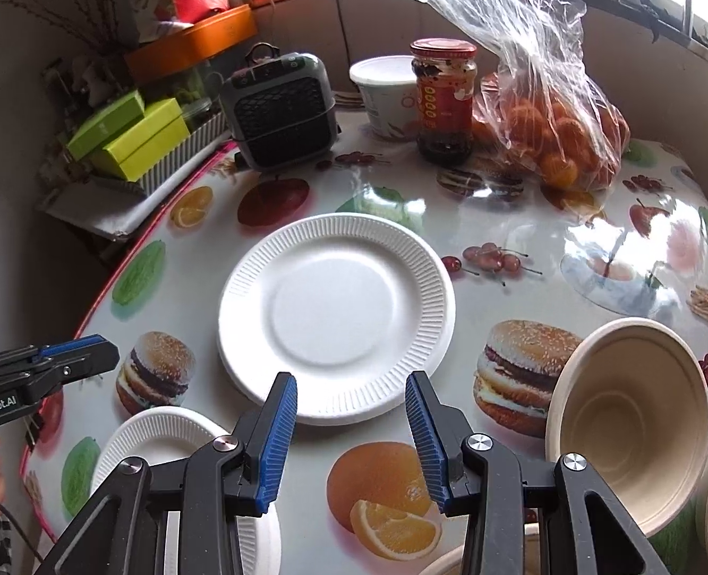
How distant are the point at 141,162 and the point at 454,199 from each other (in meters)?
0.489

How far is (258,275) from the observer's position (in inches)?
10.25

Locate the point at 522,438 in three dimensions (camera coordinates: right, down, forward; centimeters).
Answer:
(10.7, 9.4, 17.0)

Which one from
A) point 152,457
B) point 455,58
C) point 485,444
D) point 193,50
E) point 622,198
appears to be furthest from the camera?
point 193,50

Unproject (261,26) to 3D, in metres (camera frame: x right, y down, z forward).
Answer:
(-0.191, -0.548, 0.503)

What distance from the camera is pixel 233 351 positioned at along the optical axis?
219 millimetres

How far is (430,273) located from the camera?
0.240 meters

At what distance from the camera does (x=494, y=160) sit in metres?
0.331

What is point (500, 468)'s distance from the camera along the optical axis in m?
0.064

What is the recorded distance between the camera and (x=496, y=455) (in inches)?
2.70

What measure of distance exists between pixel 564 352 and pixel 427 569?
0.170 meters

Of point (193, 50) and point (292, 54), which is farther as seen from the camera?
point (193, 50)

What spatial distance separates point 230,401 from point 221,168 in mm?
329

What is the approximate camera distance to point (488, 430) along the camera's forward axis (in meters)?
0.178

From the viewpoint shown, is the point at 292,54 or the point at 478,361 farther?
the point at 292,54

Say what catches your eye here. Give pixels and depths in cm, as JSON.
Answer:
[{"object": "small grey heater", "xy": [286, 111], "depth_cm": 30.8}, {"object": "red-lidded jar", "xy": [442, 100], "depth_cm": 27.4}, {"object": "white tub", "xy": [389, 95], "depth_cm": 32.4}]

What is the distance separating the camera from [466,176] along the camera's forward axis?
319 mm

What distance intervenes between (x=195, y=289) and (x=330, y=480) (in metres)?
0.214
